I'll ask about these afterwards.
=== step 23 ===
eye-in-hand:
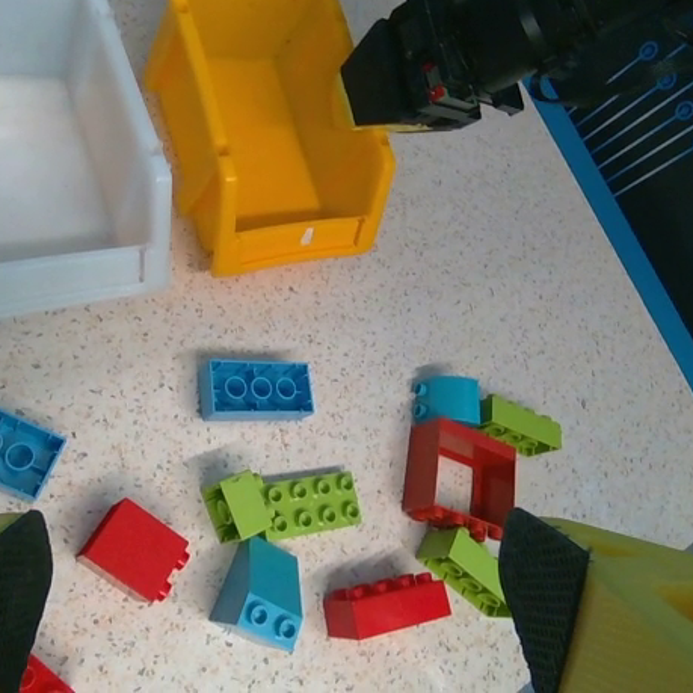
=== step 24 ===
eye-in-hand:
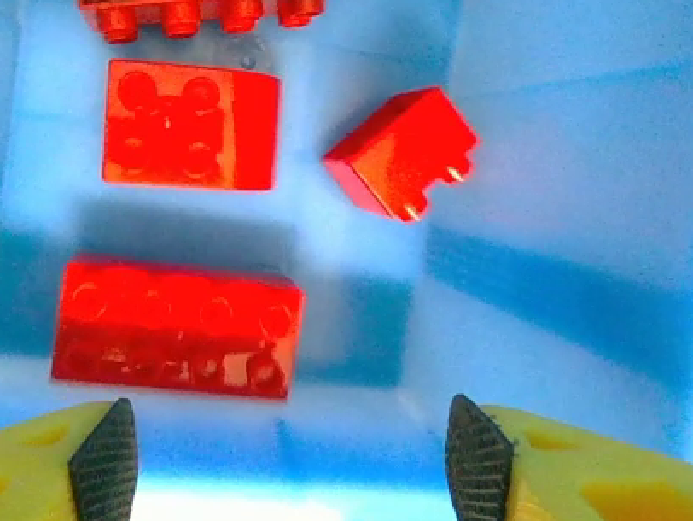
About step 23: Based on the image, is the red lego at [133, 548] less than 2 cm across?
no

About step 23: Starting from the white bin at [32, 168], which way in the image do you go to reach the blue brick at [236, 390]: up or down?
down

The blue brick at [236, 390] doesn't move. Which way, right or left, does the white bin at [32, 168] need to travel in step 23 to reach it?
right

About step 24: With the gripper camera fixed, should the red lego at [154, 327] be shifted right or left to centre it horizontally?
right

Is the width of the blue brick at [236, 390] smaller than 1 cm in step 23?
no

